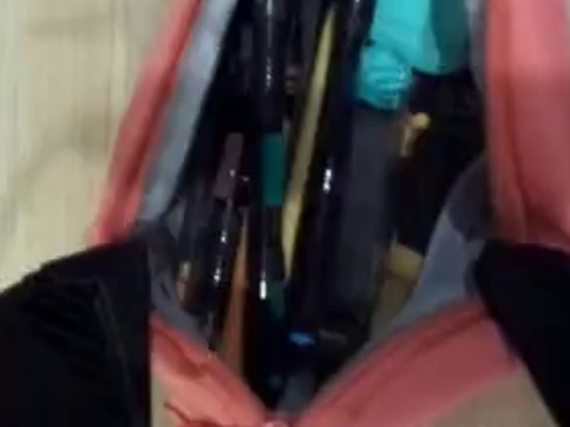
Input: Who's closer to the camera, the spot at (289, 172) or the spot at (560, 97)?
Output: the spot at (560, 97)
Input: Who's closer to the camera, the spot at (242, 246) or the spot at (546, 354)?
Output: the spot at (546, 354)
Input: Who's closer to the camera, the spot at (172, 146) or the spot at (225, 160)?
Output: the spot at (172, 146)
